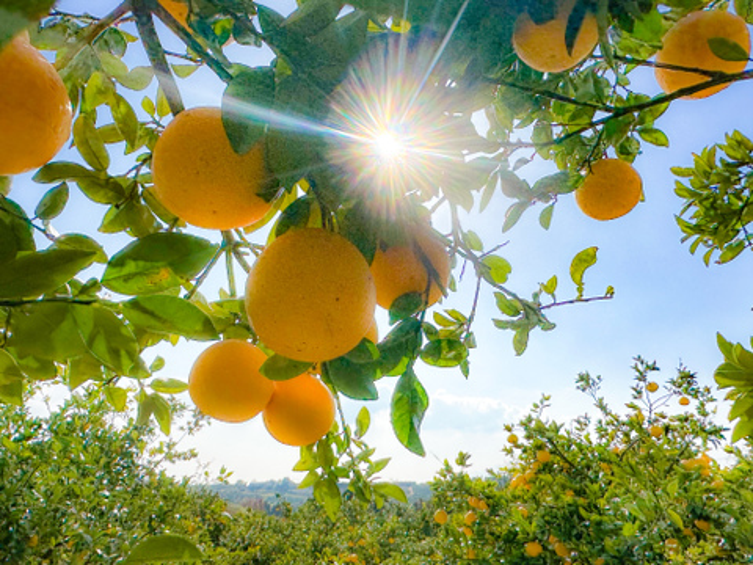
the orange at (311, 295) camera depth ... 29 centimeters.
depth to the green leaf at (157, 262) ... 32 centimeters.
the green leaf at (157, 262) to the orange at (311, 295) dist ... 11 centimeters.
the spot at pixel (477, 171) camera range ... 37 centimeters.
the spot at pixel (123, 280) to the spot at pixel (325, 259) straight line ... 14 centimeters.
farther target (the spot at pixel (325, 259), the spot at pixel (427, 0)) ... The spot at pixel (325, 259).
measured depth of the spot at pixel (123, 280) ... 32 centimeters.
